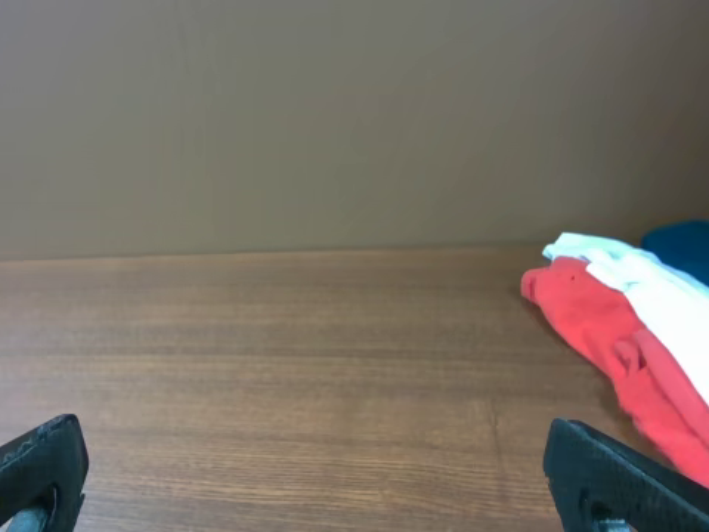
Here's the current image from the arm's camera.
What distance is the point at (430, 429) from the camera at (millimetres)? 344
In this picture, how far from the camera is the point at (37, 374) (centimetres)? 42.5
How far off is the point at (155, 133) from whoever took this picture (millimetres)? 578
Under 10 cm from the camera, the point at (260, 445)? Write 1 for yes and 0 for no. 0
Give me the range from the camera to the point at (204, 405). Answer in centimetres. 37.7
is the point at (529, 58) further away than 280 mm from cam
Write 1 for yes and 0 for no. 1
